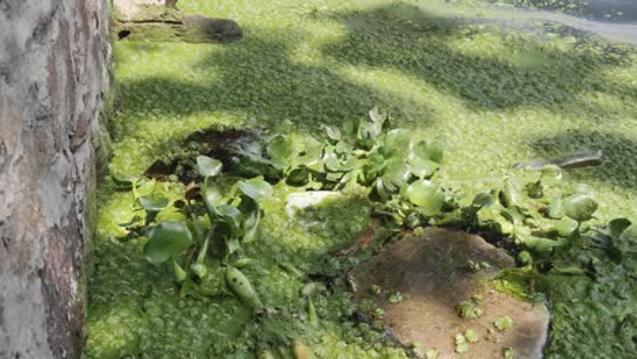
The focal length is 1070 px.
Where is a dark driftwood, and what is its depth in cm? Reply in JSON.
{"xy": [181, 30], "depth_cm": 259.3}
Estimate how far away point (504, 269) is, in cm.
183.6
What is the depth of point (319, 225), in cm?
194.4
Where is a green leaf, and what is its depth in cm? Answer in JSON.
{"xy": [166, 241], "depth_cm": 174.7}
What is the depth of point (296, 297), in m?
1.777
